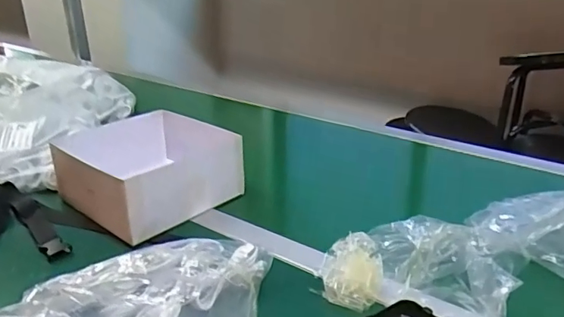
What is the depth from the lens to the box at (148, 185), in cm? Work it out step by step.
Opposite edges: (59, 193), (243, 142)
Real size across the line of sight ~ 28.3 cm
Size in the image = sqrt((243 - 59)**2 + (193 - 142)**2) = 191 px
Focal length ~ 510 px
Depth = focal length * real size / size in the image = 510 * 28.3 / 191 = 75.6 cm
